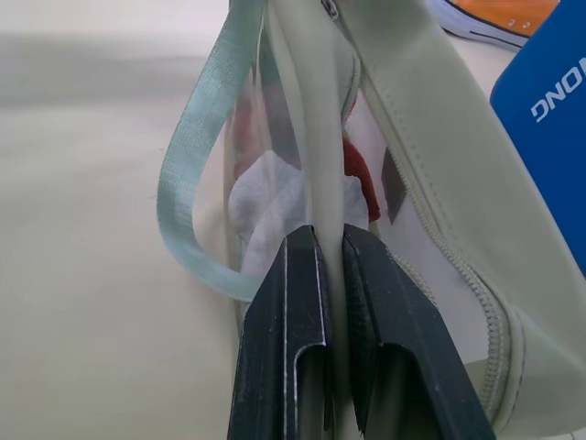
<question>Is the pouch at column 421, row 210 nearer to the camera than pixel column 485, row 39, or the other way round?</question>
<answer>pouch at column 421, row 210</answer>
